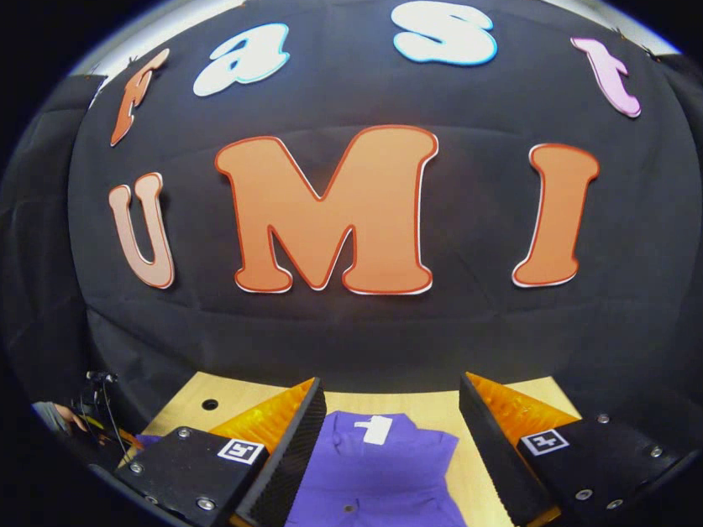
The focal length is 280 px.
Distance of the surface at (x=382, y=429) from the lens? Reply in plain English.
The distance between the lens and the surface at (x=382, y=429) is 49.6 cm.
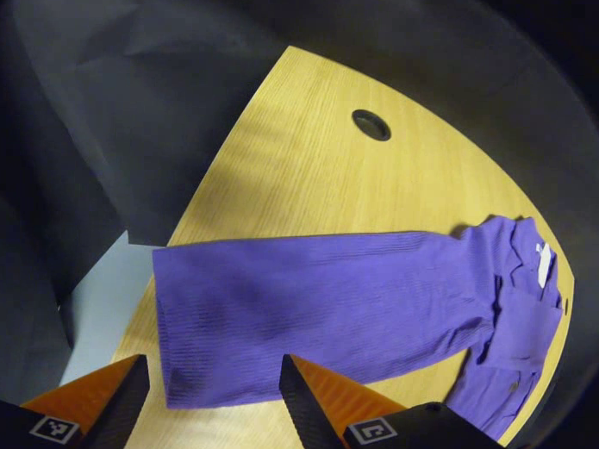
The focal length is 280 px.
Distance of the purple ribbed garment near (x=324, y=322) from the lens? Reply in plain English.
The distance between the lens and the purple ribbed garment near (x=324, y=322) is 21.5 cm.
